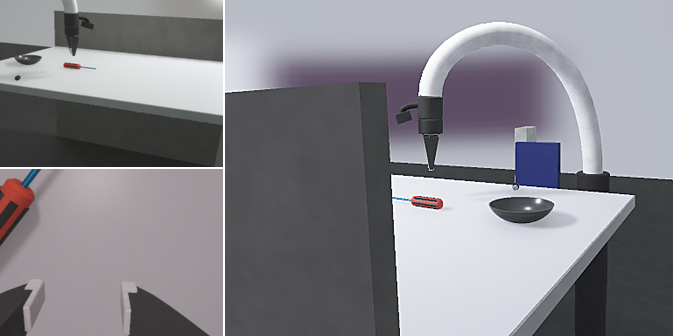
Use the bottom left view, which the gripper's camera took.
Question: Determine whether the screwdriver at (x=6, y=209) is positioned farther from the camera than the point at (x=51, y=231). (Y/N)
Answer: N.

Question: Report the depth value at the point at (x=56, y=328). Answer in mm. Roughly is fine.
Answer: 214

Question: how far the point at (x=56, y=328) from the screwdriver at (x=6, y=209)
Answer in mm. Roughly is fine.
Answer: 110

